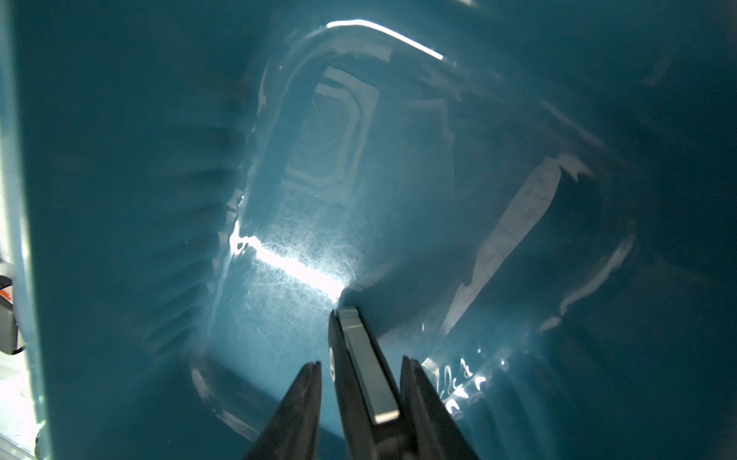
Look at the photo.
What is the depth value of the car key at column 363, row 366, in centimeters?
It's roughly 8.8 cm from the lens.
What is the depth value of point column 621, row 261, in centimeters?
It's roughly 9.0 cm from the lens.
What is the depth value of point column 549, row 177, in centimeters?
It's roughly 8.6 cm from the lens.
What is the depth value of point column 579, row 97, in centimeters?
It's roughly 7.4 cm from the lens.
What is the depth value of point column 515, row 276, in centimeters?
It's roughly 10.1 cm from the lens.
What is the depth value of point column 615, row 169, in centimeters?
It's roughly 8.1 cm from the lens.
